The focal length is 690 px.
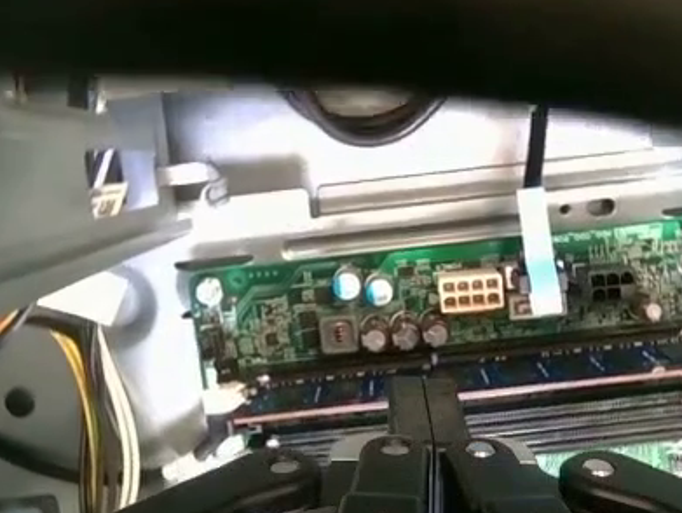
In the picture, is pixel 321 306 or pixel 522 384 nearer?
pixel 522 384

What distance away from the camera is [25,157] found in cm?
12.8

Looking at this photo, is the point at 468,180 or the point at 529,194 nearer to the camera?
the point at 529,194

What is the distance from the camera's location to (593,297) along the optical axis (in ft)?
0.664

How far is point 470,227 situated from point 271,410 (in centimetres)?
8.3

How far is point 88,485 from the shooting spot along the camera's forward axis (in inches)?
8.83

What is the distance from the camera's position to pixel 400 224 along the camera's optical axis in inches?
8.65

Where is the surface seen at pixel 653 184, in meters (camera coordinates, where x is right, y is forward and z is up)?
(0.100, 0.215, 0.023)

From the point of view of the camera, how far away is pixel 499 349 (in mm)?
206

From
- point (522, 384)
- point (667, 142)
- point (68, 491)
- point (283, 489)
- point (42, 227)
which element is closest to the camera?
point (283, 489)

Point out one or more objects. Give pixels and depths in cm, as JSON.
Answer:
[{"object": "ram", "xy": [513, 379], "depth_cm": 19.1}, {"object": "end latches", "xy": [220, 398], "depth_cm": 20.3}]

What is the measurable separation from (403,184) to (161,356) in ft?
0.320

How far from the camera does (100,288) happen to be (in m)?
0.194

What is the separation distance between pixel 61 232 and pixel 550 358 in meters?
0.133

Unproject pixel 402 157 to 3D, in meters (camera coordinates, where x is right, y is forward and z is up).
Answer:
(0.020, 0.221, 0.032)

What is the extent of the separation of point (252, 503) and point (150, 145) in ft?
0.414

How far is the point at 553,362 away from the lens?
194mm

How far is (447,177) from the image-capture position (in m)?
0.220
